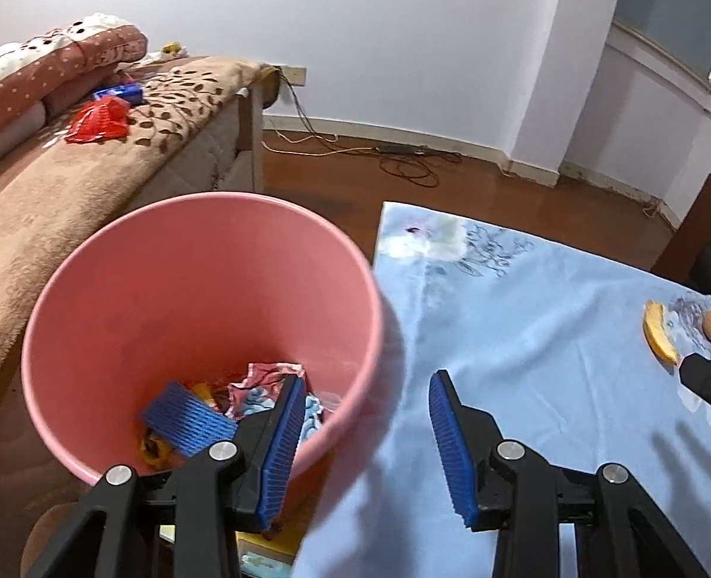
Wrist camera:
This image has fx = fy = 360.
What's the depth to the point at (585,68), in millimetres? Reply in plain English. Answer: From the lens, the point at (585,68) is about 1145 mm away.
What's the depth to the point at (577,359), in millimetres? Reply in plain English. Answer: From the lens, the point at (577,359) is about 239 mm away.
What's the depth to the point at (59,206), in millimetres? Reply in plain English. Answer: From the lens, the point at (59,206) is about 274 mm away.
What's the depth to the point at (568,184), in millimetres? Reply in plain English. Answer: From the lens, the point at (568,184) is about 1695 mm away.
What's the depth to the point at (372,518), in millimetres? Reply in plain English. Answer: From the lens, the point at (372,518) is about 148 mm away.
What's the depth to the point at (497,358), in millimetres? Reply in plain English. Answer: From the lens, the point at (497,358) is about 231 mm away.
